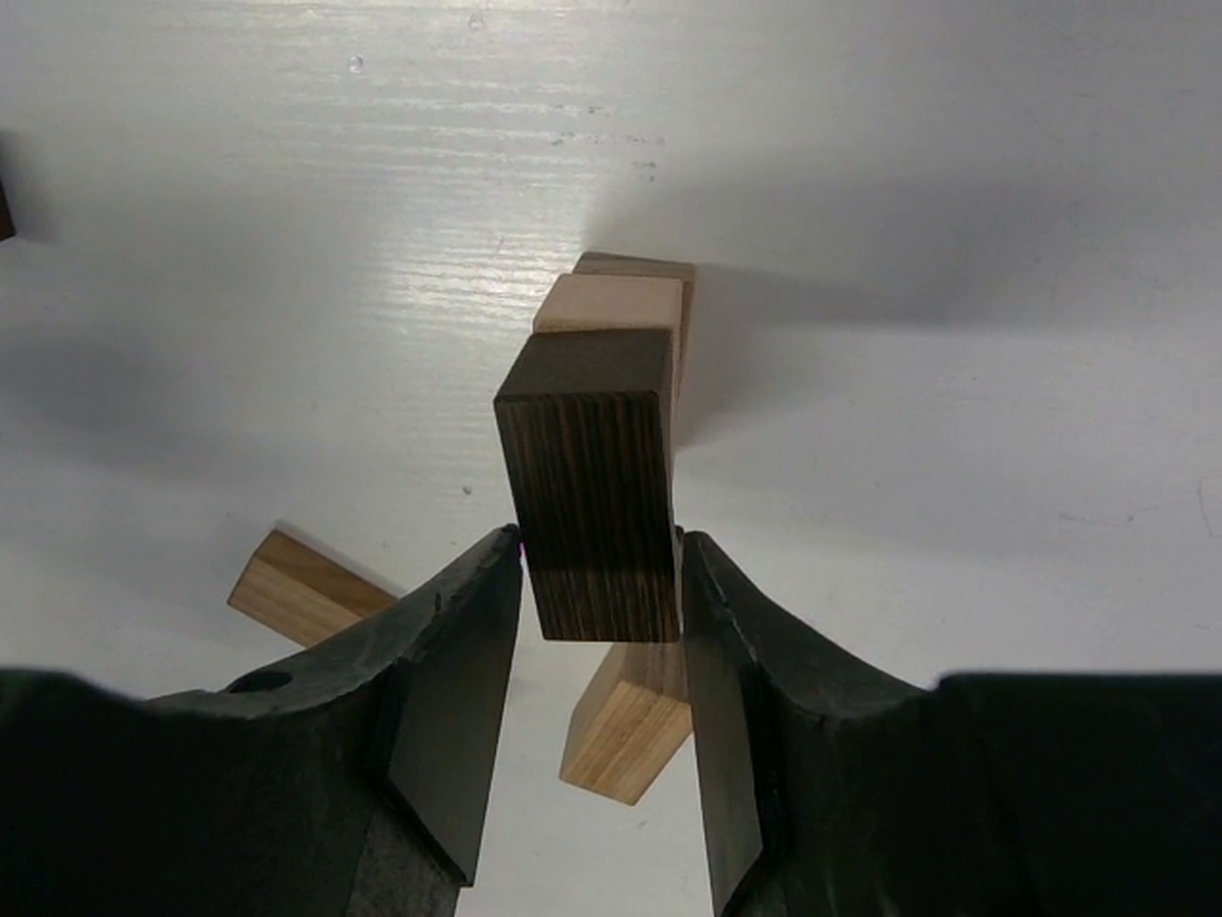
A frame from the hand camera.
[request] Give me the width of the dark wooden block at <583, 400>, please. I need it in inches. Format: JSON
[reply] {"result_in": 1}
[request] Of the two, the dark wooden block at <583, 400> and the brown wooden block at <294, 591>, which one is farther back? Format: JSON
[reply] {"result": "brown wooden block"}
